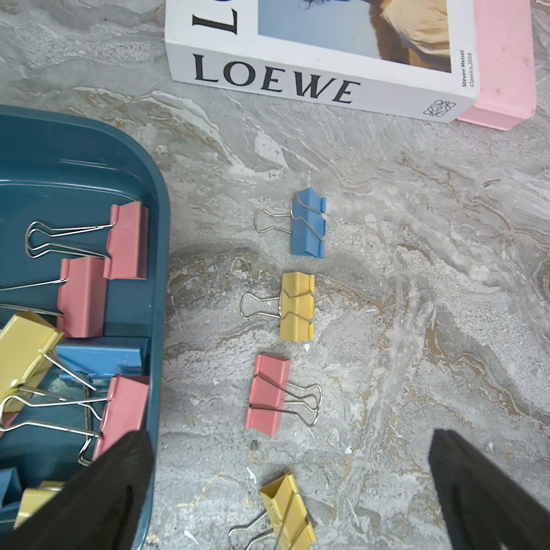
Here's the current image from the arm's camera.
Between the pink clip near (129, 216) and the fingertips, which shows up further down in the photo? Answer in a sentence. In the photo, the fingertips appear further down.
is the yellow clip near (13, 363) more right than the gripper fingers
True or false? false
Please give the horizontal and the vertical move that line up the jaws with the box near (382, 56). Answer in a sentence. In the plane at right angles to the fingers, the tool must move to align with the box near (382, 56) by 74 mm right and 124 mm up.
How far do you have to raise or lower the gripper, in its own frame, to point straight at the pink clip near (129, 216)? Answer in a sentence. The up/down offset of the pink clip near (129, 216) from the tool axis, in the tool frame, is 22 mm up.
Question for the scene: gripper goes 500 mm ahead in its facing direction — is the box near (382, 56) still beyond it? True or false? false
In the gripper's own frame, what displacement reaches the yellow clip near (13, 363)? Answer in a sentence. The TCP reaches the yellow clip near (13, 363) after a tool-frame translation of 168 mm left, 40 mm down and 77 mm forward.
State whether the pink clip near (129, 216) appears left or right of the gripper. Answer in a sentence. The side of the gripper that the pink clip near (129, 216) is on is the left.
